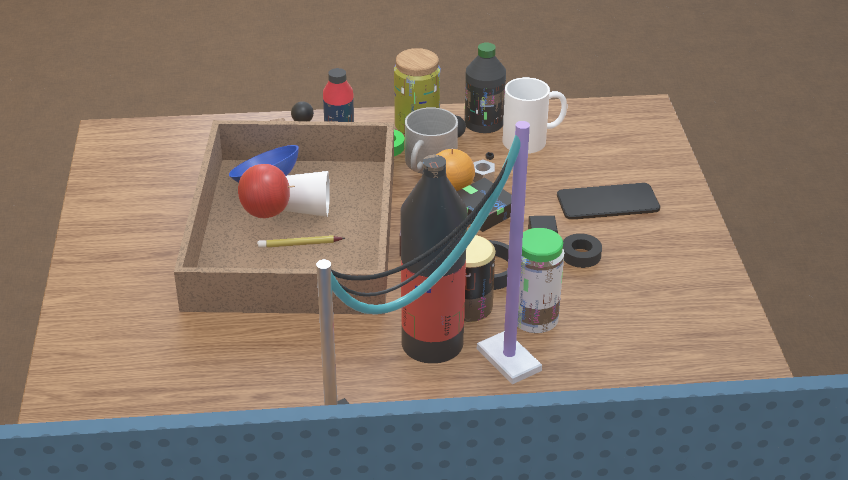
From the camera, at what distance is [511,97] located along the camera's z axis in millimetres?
2237

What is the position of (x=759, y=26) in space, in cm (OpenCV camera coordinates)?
(99.4, -63.3, 398.3)

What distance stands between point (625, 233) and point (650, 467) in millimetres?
703

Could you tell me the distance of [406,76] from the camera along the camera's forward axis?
2259 mm

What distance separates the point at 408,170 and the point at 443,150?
0.300 ft

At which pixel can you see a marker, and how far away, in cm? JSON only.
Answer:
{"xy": [298, 241], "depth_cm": 207.3}

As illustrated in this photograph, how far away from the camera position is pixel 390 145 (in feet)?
7.128

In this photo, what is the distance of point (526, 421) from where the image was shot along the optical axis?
1.402 metres

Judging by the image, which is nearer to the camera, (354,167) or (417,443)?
(417,443)

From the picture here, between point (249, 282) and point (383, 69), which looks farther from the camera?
point (383, 69)

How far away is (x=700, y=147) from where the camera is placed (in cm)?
347.0

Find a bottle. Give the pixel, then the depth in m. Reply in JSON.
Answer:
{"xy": [338, 98], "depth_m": 2.267}

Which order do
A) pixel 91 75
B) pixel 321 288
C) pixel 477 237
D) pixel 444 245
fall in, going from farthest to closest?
pixel 91 75, pixel 477 237, pixel 444 245, pixel 321 288

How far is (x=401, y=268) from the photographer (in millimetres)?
1652

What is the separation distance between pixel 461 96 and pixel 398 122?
4.458 feet

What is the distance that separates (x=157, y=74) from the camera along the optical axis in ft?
12.296

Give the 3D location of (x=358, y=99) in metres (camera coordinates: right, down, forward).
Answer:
(-0.178, -0.381, 3.648)

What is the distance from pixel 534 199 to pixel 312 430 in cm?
89.4

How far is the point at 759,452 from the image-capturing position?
146.4 cm
